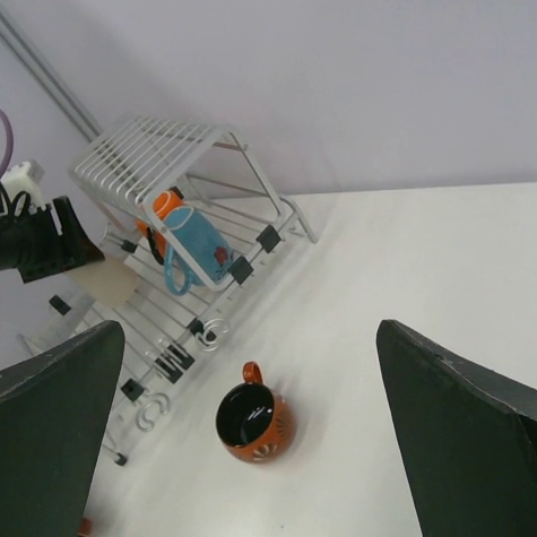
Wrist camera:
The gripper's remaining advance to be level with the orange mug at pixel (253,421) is 11 centimetres.
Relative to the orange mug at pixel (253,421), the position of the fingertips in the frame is higher.
